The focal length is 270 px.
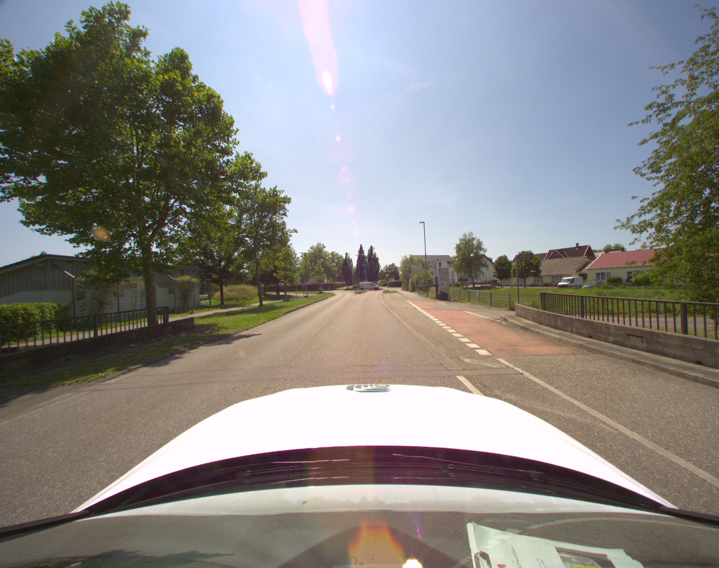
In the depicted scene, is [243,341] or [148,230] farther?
[148,230]

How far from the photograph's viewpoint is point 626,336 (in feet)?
17.9

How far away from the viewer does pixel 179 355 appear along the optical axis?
6.56 m

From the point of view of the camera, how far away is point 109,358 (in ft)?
20.7

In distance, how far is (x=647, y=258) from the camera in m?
7.03

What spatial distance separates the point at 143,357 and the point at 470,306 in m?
17.9

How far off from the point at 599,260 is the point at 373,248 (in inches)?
1978

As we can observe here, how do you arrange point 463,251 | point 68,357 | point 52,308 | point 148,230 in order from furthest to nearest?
point 463,251
point 52,308
point 148,230
point 68,357

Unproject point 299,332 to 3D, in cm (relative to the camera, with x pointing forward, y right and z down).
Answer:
(903, -219, 165)

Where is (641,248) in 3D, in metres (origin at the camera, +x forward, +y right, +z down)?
(8.47, 8.71, -1.04)

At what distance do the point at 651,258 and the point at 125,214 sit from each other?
16.6m

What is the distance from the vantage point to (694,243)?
615 cm

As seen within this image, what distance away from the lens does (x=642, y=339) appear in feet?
16.9

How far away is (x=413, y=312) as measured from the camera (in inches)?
553

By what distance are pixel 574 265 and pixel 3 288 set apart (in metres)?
82.7

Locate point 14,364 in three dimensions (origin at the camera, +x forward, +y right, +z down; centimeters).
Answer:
(524, -683, 159)

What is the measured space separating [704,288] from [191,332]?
15.2m

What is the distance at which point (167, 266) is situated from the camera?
1092 centimetres

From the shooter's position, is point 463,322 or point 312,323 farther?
point 312,323

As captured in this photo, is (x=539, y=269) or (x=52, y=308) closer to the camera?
(x=52, y=308)

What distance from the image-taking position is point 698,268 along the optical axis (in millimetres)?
7520

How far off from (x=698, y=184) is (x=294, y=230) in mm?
26624

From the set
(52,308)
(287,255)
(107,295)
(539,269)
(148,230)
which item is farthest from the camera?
(539,269)
